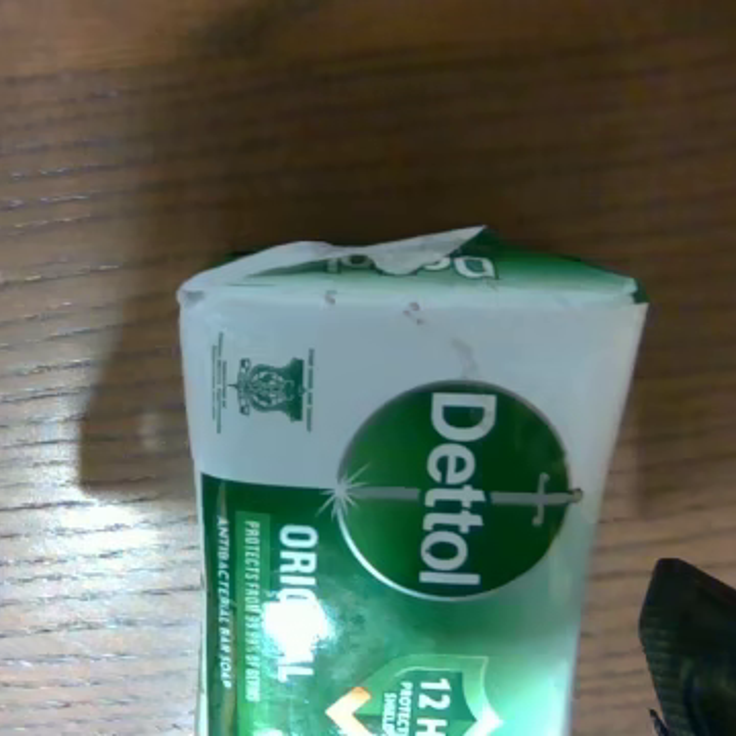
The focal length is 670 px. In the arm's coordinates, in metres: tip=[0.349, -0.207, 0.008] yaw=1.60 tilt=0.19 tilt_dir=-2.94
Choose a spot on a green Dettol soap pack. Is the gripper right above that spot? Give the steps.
Green Dettol soap pack: at (407, 369)
Where the gripper would land: (311, 608)
Gap right in the image ≈ 0.011 m
Gap up in the image ≈ 0.038 m
Image right, in the arm's axes = (cos(yaw), sin(yaw)) = (cos(1.60), sin(1.60)) = (-0.029, 1.000)
Image up, in the arm's axes = (-sin(yaw), cos(yaw)) = (-1.000, -0.029)
Move = gap right × image right + gap up × image up = 0.011 × (-0.029, 1.000) + 0.038 × (-1.000, -0.029) = (-0.038, 0.010) m
New position = tip + move = (0.349, -0.207) + (-0.038, 0.010) = (0.311, -0.197) m
Distance to move = √((-0.038)² + 0.010²) = 0.039 m
Lined up (within 0.02 m)? 0.039 ≥ 0.02, so no
